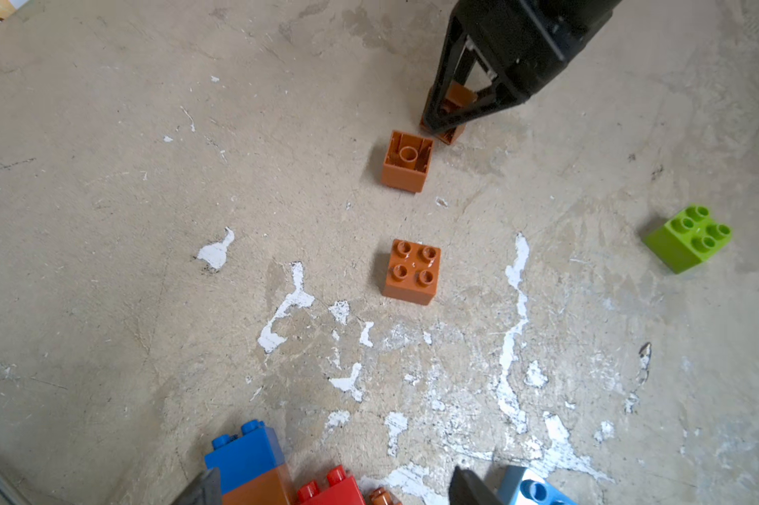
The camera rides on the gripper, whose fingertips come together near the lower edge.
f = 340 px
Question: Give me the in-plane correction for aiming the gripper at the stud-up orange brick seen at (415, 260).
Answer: To face the stud-up orange brick seen at (415, 260) head-on, the hand should translate 0.049 m to the right and 0.009 m up.

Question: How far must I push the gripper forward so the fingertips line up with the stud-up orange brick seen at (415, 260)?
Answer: Along where the gripper points, the separation between its tips and the stud-up orange brick seen at (415, 260) is 0.144 m.

